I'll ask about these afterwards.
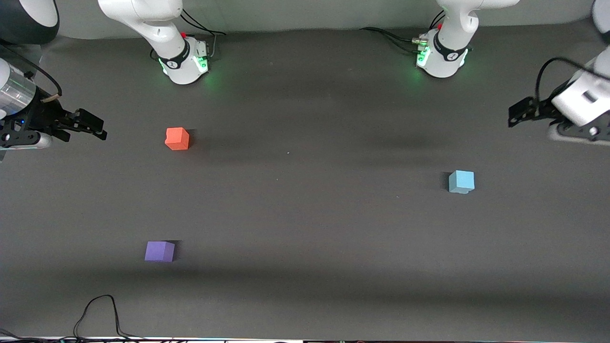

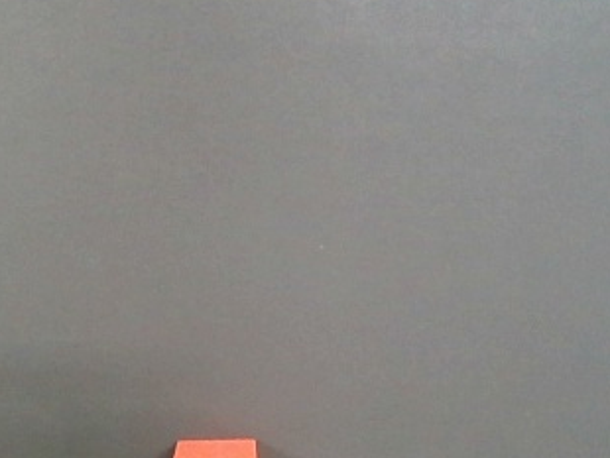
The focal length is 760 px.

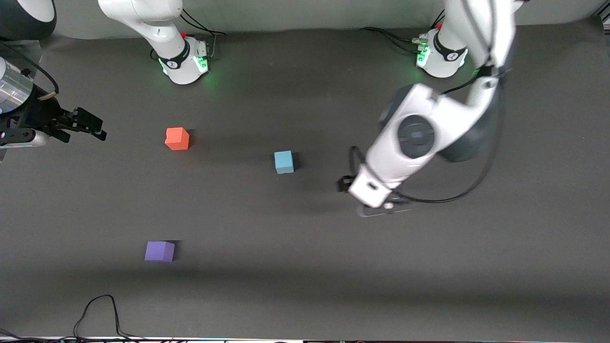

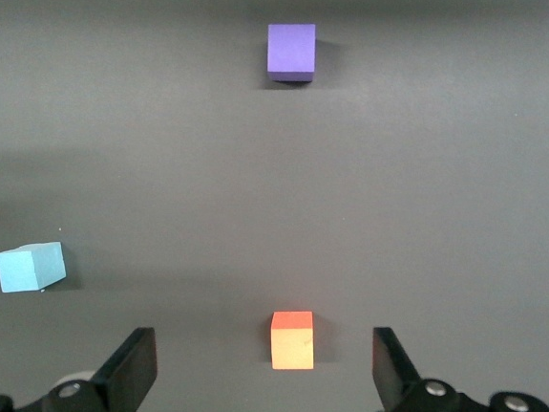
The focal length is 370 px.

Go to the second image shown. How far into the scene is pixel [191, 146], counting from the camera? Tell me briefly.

About 54.3 centimeters from the camera.

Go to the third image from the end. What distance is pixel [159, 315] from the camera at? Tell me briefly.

That's 55.7 centimeters.

